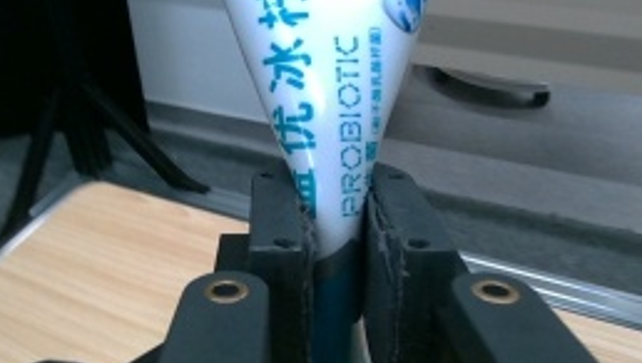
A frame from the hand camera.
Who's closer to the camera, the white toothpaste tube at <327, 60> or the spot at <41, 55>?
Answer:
Going with the white toothpaste tube at <327, 60>.
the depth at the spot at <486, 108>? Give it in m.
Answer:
The depth is 1.82 m.
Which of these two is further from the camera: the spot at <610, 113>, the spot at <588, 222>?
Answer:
I think the spot at <610, 113>.
